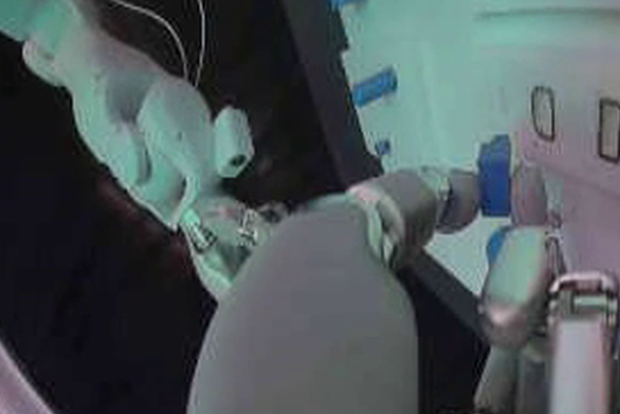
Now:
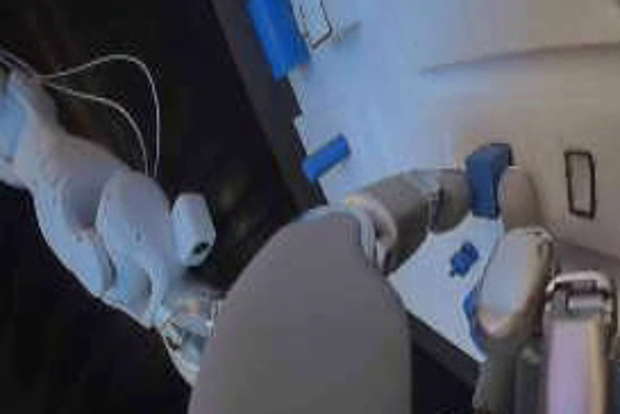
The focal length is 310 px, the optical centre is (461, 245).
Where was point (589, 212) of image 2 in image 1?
[616, 159]
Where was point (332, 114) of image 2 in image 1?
[384, 47]
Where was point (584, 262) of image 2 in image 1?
[605, 209]
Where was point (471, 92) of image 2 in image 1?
[522, 39]
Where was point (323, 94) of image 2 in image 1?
[377, 28]
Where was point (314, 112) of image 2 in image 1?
[366, 45]
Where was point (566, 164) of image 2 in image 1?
[600, 113]
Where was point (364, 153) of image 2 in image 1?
[411, 87]
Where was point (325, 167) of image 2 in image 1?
[368, 98]
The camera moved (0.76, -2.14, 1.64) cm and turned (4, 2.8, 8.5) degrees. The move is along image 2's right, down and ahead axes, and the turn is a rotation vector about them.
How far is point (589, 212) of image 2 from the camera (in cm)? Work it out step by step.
Same point in image 1: (616, 159)
Lens distortion: too large to triangulate
Depth ≈ 11.7 cm
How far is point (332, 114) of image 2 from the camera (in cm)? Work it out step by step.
Same point in image 1: (384, 47)
Lens distortion: too large to triangulate
Depth ≈ 23.3 cm
